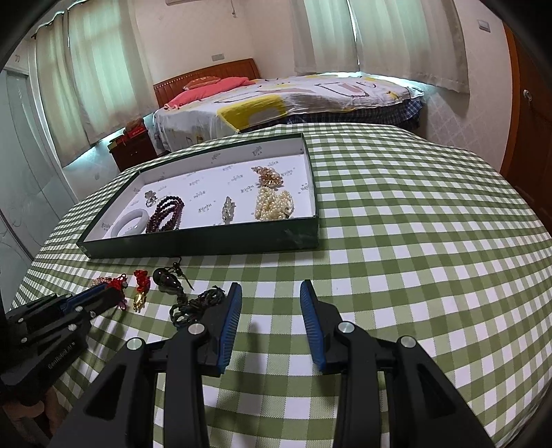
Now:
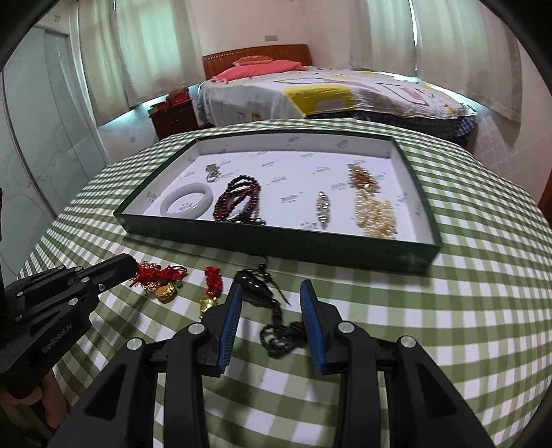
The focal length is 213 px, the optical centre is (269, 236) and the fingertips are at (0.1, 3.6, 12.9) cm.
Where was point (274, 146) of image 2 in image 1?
[201, 166]
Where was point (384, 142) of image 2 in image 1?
[296, 139]
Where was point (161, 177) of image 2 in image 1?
[111, 209]
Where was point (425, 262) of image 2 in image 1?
[308, 236]
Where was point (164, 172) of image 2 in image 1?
[114, 204]
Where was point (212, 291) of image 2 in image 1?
[141, 287]
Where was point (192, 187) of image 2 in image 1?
[134, 214]
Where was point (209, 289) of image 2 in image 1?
[139, 287]
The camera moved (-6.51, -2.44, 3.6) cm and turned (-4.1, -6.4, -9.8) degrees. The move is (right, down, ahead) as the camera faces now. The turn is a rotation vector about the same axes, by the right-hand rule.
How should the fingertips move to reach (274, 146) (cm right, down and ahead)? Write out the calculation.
Match in image 1: (201, 166)
Lens distortion: too large to triangulate
Depth ≈ 31.0 cm
Right of the camera ≈ 0.8 cm
Down from the camera ≈ -14.1 cm
Offset = (right, down, depth) − fingertips = (0.8, -14.1, 31.0) − (0.1, 3.6, 12.9) = (0.7, -17.7, 18.1) cm
If I closed now, would that point be between the fingertips? no
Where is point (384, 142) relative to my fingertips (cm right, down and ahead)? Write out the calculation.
Match in image 1: (296, 139)
Lens distortion: too large to triangulate
Depth ≈ 25.0 cm
Right of the camera ≈ 16.6 cm
Down from the camera ≈ -13.7 cm
Offset = (right, down, depth) − fingertips = (16.6, -13.7, 25.0) − (0.1, 3.6, 12.9) = (16.5, -17.3, 12.1) cm
If I closed now, would that point be between the fingertips? no
